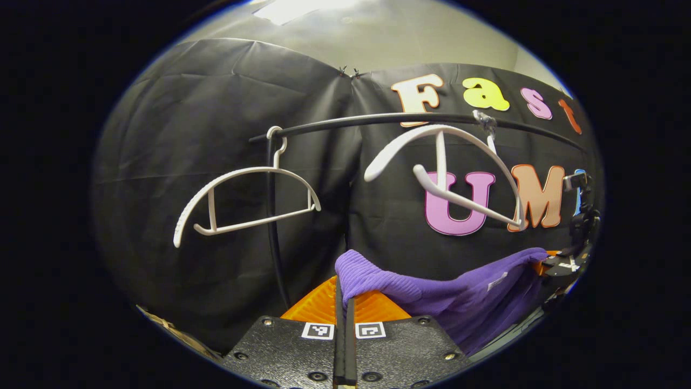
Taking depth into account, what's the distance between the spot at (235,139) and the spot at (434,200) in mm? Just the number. 731
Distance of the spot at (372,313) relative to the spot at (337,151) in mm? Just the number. 702
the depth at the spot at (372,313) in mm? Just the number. 80
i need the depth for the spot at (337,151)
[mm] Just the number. 713
